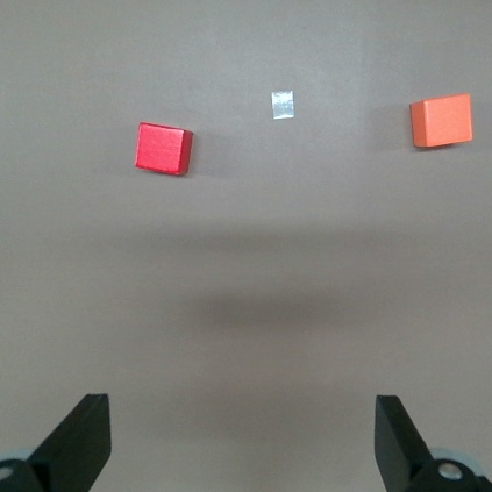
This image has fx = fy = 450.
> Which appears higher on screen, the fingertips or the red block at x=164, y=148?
The red block at x=164, y=148.
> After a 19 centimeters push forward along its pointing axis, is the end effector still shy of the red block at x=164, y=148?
Yes.
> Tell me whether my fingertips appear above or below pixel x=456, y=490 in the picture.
Above.
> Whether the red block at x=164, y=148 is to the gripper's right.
No.
